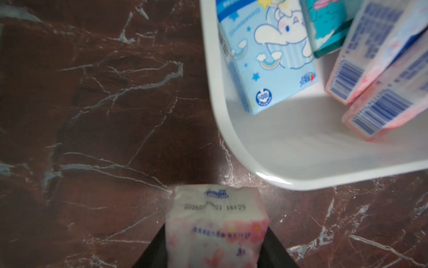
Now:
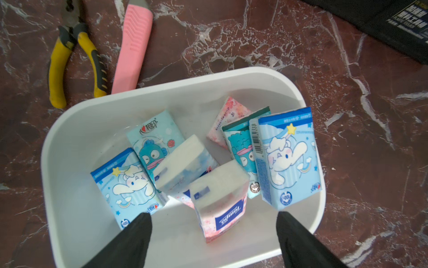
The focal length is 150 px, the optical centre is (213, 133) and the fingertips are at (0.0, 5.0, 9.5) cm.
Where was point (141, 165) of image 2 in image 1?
[301, 1]
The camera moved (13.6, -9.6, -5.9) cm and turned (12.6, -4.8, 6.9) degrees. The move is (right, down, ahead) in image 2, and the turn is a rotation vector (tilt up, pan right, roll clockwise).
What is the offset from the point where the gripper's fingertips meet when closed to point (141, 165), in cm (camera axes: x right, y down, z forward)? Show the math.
Match in image 1: (301, 1)
Lens distortion: small
Corrected for the turn = (301, 1) rotated by (-12.6, 4.8, -6.9) degrees = (290, 38)
Parallax in x = 290 - 141 = 149 px
Pixels from centre = 290 - 213 = 77 px
Depth = (focal length * move right - pixels from centre * move ahead) / parallax = (150 * 13.6 - 77 * (-5.9)) / 149 = (2040 - (-454.3)) / 149 = 2494.3 / 149 = 16.7 cm
Right of the camera ≈ -8.0 cm
Down from the camera ≈ 3.3 cm
Offset = (right, down, depth) - fingertips = (-8.0, 3.3, 16.7) - (0.0, 5.0, 9.5) = (-8.0, -1.7, 7.2) cm
Between the fingers? no
